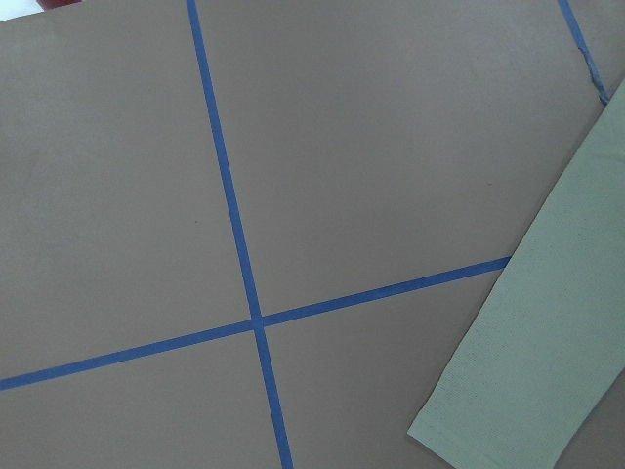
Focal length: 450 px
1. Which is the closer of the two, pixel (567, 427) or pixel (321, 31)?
pixel (567, 427)
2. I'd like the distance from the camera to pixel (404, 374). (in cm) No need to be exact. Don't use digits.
forty-two centimetres
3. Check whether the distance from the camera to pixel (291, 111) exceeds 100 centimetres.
no
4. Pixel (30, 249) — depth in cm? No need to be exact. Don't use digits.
forty-six centimetres
